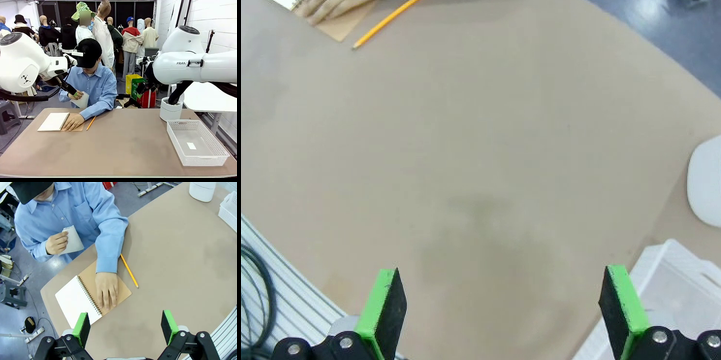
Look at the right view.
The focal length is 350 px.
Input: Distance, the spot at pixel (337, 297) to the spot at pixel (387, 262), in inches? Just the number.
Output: 3.7
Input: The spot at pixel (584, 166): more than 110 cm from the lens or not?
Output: nope
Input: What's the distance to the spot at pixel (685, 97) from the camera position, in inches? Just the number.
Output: 18.8
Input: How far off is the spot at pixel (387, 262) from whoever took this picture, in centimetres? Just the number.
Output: 45.3
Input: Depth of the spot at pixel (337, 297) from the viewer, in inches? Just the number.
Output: 17.6
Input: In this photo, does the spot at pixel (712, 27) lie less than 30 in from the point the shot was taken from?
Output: nope
